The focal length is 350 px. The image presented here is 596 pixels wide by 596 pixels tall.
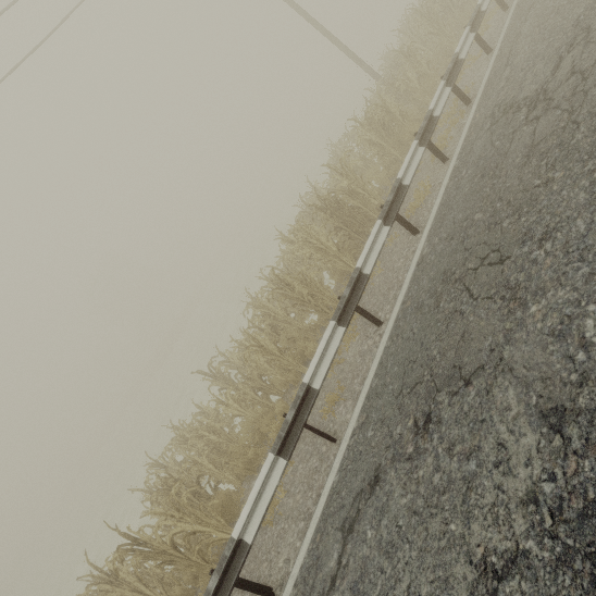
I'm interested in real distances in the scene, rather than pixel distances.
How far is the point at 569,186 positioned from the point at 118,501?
27911mm

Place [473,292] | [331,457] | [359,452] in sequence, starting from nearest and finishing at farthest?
[473,292], [359,452], [331,457]

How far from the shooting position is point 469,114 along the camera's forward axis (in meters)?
7.23

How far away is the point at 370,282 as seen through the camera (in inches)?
285

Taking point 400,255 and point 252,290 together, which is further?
point 252,290

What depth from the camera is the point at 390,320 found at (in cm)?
545

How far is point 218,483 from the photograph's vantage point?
7.58 meters

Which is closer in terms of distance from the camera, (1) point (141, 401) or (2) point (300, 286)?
(2) point (300, 286)

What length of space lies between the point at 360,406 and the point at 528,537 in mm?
2701

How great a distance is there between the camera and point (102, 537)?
20605 millimetres

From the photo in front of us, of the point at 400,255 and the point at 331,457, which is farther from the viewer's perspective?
the point at 400,255

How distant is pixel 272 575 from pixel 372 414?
2616mm

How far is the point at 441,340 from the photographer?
410cm

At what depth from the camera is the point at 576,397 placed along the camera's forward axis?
247 centimetres

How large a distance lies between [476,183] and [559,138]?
1275 millimetres

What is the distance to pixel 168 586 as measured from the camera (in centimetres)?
658

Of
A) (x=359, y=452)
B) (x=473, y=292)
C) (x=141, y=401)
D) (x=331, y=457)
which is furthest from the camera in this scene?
(x=141, y=401)
